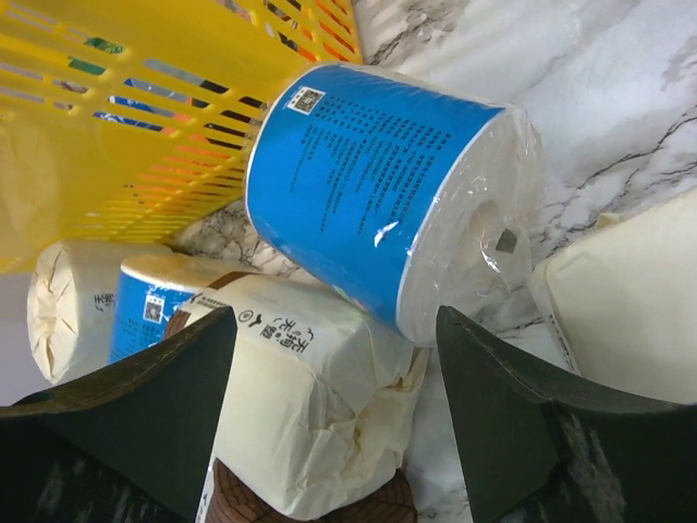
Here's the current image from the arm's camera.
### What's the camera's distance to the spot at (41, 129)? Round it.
around 0.19m

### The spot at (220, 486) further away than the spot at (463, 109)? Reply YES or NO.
YES

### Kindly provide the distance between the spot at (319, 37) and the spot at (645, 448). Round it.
around 0.24m

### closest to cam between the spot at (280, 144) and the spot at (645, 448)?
the spot at (645, 448)

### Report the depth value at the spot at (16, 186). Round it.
around 0.23m

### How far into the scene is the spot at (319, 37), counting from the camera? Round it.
around 0.24m

